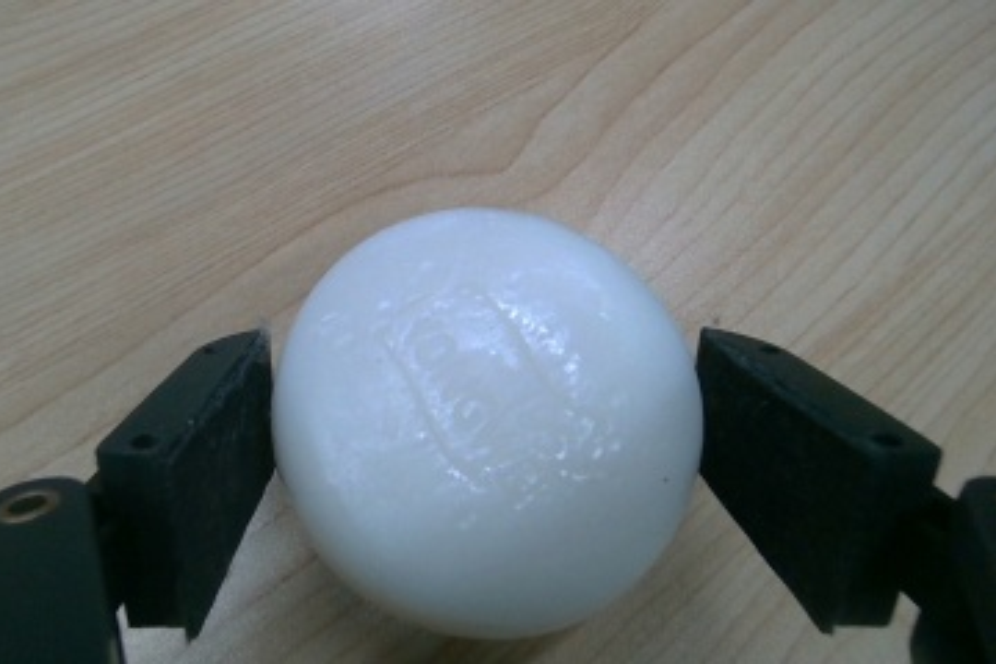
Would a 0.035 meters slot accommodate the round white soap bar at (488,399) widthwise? no
